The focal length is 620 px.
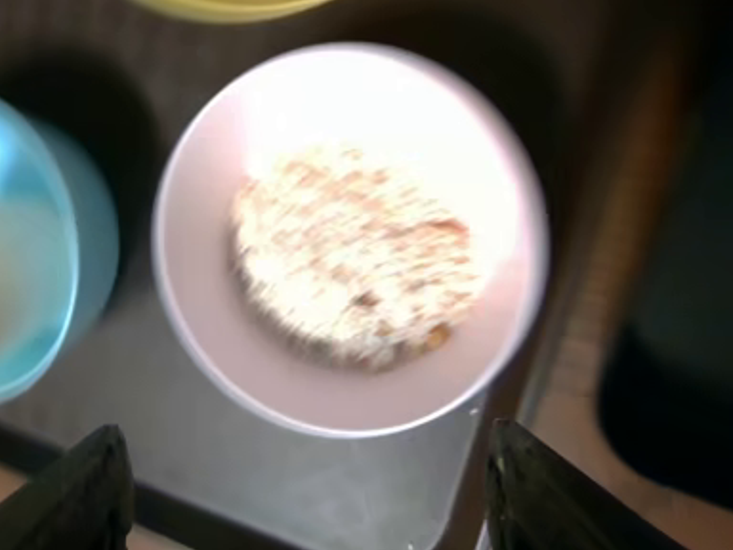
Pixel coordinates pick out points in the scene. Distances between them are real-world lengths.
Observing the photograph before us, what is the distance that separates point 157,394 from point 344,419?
0.09 meters

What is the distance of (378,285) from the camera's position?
23.4 cm

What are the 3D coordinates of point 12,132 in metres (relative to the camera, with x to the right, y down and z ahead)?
(-0.136, -0.055, 0.222)

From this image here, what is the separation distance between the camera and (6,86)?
25.7cm

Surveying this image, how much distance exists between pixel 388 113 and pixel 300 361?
0.334ft

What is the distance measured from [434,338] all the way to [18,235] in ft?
0.52

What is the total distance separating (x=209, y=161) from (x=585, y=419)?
0.16 m

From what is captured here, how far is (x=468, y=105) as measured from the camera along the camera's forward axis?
20.9cm

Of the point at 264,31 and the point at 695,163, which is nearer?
the point at 695,163

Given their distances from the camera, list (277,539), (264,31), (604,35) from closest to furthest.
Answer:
(604,35)
(264,31)
(277,539)

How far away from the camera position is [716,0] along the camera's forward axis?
200 millimetres

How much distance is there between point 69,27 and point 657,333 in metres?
0.26

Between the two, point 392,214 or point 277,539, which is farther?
point 277,539

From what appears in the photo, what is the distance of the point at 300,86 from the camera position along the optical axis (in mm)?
206

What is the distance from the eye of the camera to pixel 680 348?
0.22 meters

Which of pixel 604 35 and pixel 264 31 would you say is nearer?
pixel 604 35

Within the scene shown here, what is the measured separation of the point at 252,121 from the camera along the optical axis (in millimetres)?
210

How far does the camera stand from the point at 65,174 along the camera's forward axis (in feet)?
0.76

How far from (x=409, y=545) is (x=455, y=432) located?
52 mm

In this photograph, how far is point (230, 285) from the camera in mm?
243

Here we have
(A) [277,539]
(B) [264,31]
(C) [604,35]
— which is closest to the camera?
(C) [604,35]

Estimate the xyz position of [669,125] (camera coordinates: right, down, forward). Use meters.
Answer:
(0.096, -0.048, 0.208)

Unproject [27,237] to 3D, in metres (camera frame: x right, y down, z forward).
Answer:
(-0.125, -0.014, 0.215)
